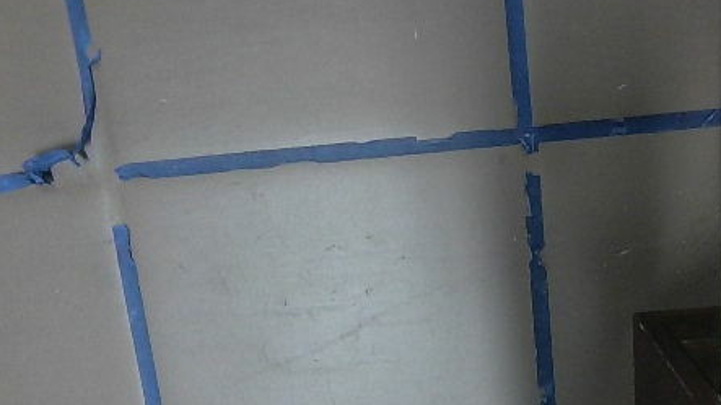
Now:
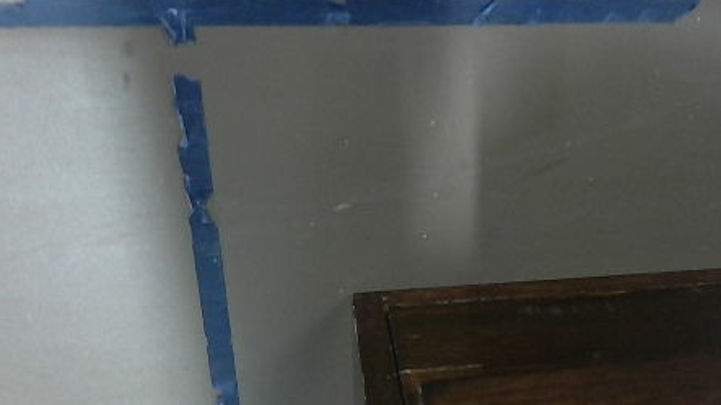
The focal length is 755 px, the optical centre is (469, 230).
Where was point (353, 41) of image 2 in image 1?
[629, 144]
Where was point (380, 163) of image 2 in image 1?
[647, 221]
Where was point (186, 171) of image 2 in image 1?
[529, 232]
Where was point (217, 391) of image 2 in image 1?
[542, 391]
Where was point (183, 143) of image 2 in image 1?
[528, 214]
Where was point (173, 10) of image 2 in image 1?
[527, 134]
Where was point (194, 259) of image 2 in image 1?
[531, 291]
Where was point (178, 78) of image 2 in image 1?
[527, 175]
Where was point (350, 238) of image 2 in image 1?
[629, 274]
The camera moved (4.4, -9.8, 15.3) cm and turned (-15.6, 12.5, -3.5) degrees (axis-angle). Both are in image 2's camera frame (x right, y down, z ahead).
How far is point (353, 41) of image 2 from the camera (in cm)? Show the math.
Same point in image 1: (629, 144)
Lens distortion: small
Without the rotation = (629, 144) rotated by (15.6, -12.5, 3.5) degrees = (478, -67)
Shift in x = 478 - 353 = 125 px
Pixels from centre = 478 - 469 = 9 px
Depth = (focal length * move right - pixels from centre * move ahead) / shift = (755 * 4.4 - 9 * 15.3) / 125 = (3322 - 137.7) / 125 = 3184.3 / 125 = 25.5 cm
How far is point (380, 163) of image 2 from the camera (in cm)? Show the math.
Same point in image 1: (647, 221)
Lens distortion: small
Without the rotation = (647, 221) rotated by (15.6, -12.5, 3.5) degrees = (488, 18)
Shift in y = 18 - 163 = -145 px
Pixels from centre = 18 - 230 = -212 px
Depth = (focal length * move down - pixels from centre * move ahead) / shift = (755 * (-9.8) - (-212) * 15.3) / (-145) = (-7399 - (-3243.6)) / (-145) = -4155.4 / (-145) = 28.7 cm
